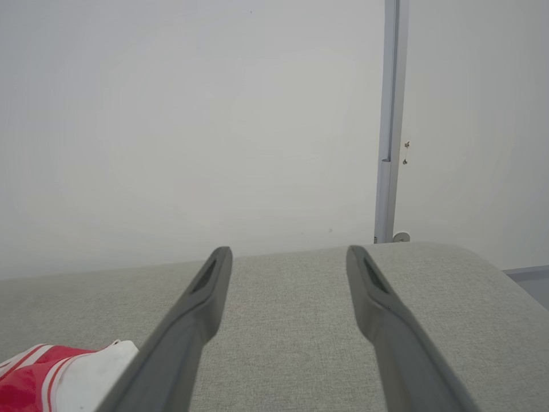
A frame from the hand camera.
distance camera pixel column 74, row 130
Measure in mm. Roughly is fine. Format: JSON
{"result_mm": 528}
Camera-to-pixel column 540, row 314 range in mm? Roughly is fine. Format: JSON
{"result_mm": 326}
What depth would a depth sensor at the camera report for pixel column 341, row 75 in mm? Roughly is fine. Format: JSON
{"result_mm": 520}
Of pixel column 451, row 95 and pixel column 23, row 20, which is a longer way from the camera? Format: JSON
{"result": "pixel column 451, row 95"}
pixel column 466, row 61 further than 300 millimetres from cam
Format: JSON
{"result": true}
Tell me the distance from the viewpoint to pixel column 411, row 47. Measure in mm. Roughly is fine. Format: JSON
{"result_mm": 556}
